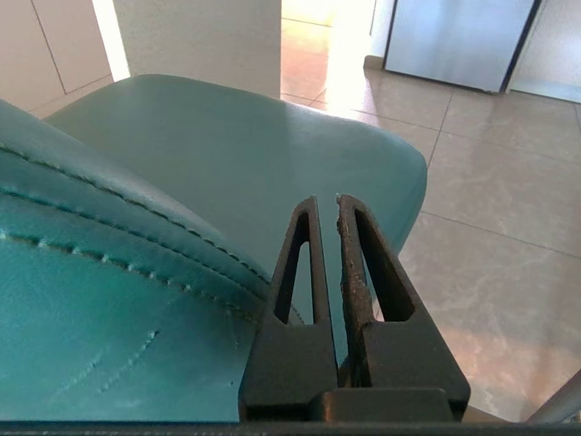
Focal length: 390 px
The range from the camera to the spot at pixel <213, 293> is 0.087 m.
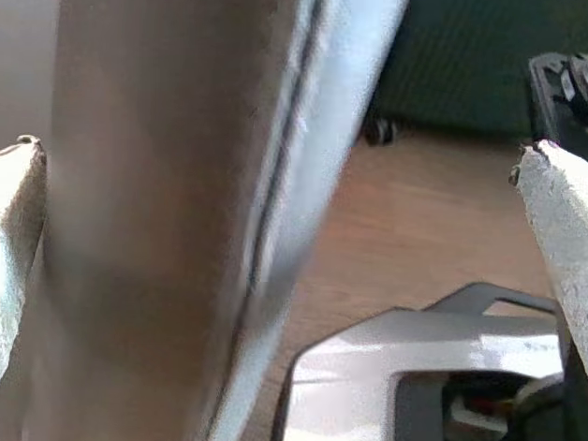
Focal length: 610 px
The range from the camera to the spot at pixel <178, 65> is 0.085 m.
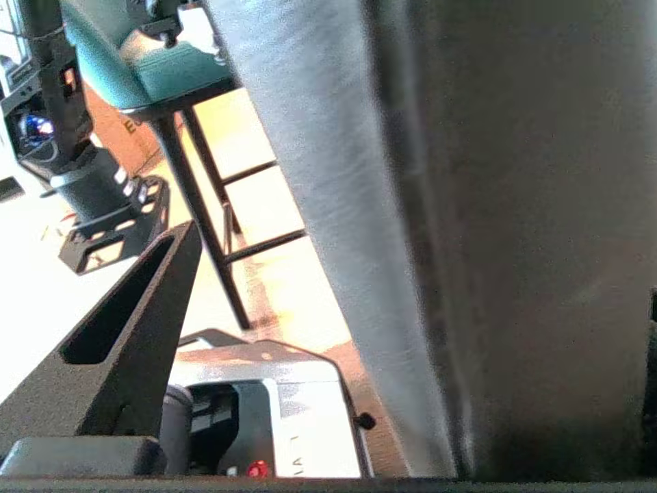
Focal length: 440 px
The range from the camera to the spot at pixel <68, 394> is 0.069 m.
